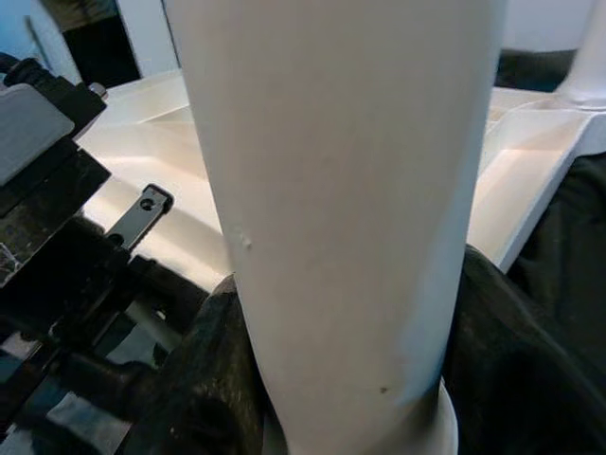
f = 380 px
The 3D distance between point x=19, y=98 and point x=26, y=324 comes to 2.3 in.
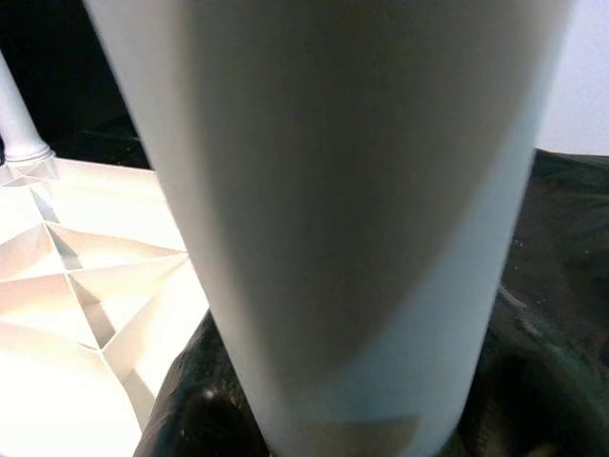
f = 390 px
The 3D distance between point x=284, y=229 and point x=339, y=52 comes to 0.8 in.
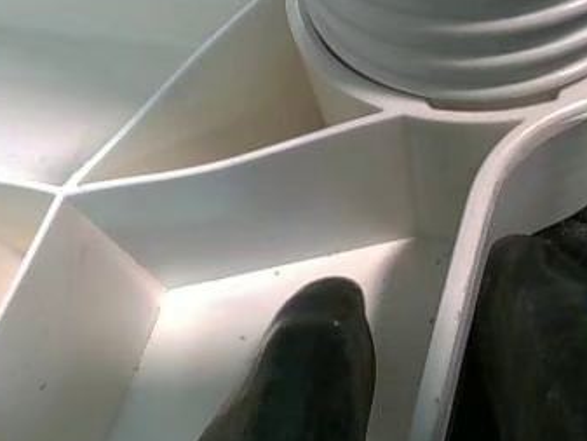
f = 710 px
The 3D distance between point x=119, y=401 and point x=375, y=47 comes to 3.2 in.
